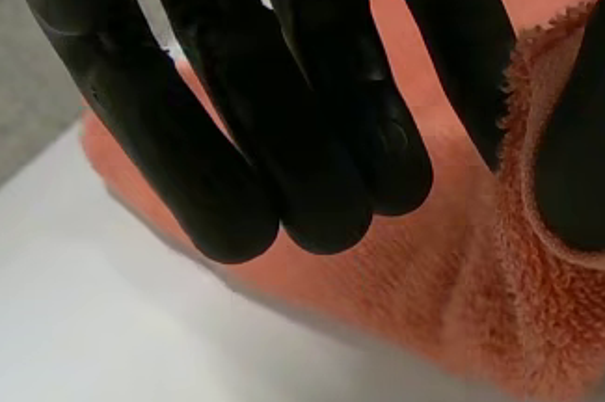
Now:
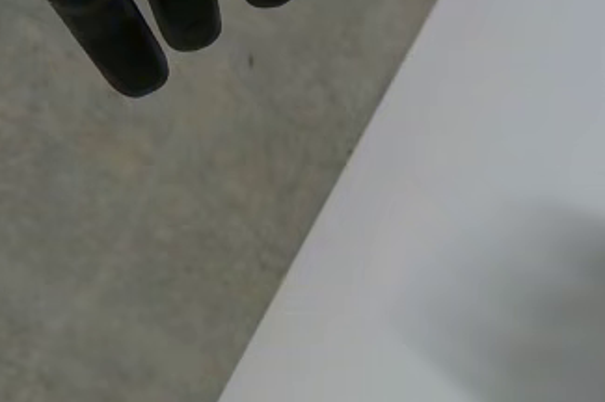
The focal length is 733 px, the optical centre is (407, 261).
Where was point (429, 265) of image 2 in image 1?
[74, 219]
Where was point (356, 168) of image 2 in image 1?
[75, 131]
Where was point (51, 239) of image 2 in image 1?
out of view
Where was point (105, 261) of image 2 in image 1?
out of view
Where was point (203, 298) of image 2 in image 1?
out of view
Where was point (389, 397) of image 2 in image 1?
out of view
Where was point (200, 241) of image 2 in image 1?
out of view
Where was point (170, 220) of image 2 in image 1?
out of view
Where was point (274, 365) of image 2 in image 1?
out of view
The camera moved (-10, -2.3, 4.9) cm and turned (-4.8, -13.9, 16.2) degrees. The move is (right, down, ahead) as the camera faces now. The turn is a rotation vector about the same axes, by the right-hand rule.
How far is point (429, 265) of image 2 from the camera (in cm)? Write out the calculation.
Match in image 1: (74, 219)
Lens distortion: small
Corrected for the turn = (74, 219) rotated by (4.8, 13.9, -16.2) degrees = (261, 227)
Shift in x = 261 - 429 = -168 px
Pixels from centre = 261 - 407 = -146 px
Depth = (focal length * move right - pixels from centre * move ahead) / shift = (733 * (-10) - (-146) * 4.9) / (-168) = (-7330 - (-715.4)) / (-168) = -6614.6 / (-168) = 39.4 cm
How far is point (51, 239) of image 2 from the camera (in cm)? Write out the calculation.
Match in image 1: out of view, so can't triangulate
Depth ≈ 48.8 cm
